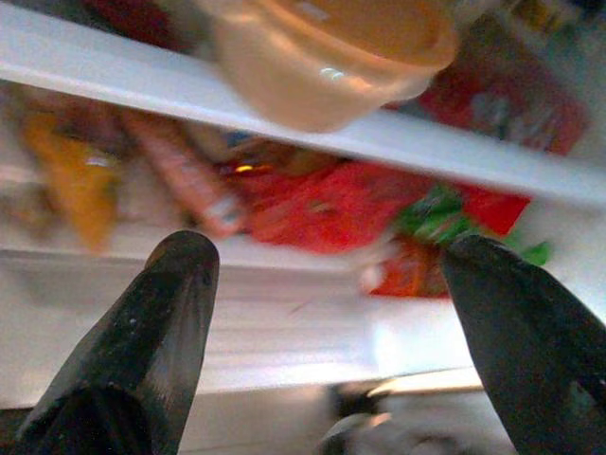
The surface at (101,336) appears at a camera distance of six centimetres.
The surface at (203,202) appears at a camera distance of thirty-five centimetres.
In camera coordinates, the surface at (155,197) has a depth of thirty-four centimetres.
Along the viewing axis, the surface at (42,230) lies beyond the surface at (517,435) by twenty-four centimetres.
The direct distance between the surface at (42,230) and the surface at (155,197) works out to nine centimetres.
Relative to the camera, the surface at (198,227) sits at a depth of thirty-six centimetres.
